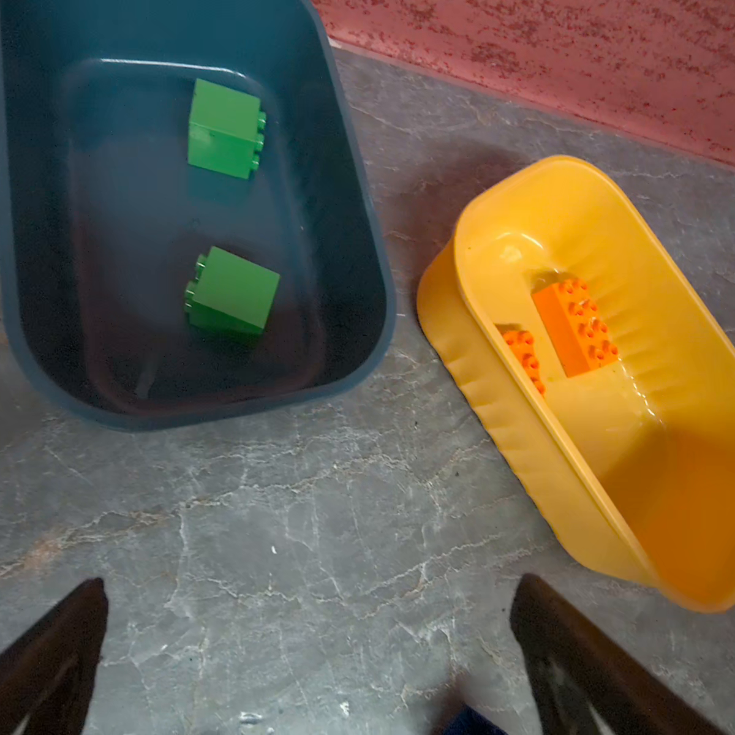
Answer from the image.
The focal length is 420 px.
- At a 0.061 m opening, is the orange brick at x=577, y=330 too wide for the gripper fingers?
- no
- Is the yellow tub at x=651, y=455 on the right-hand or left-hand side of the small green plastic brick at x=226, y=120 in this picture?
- right
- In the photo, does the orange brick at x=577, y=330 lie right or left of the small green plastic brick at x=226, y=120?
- right
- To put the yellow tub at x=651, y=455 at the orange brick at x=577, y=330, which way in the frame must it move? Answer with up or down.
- up
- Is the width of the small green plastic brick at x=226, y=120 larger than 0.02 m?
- yes
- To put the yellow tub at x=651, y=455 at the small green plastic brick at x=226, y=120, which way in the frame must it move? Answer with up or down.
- up
